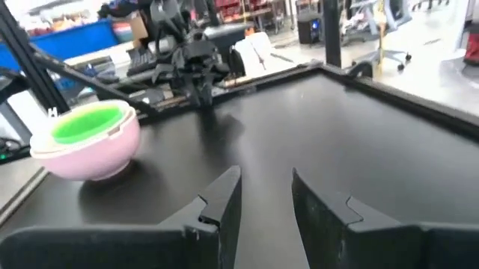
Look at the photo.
[request] Lateral offset, tool tip to the pink outer bowl @ (90,161)?
1. right 27 cm
2. left 27 cm
[reply] 2. left 27 cm
[request] Compute the distance along the gripper's forward axis from the finger tips to the pink outer bowl @ (90,161).
1. 28 cm
2. 9 cm
3. 16 cm
4. 6 cm
[reply] 1. 28 cm
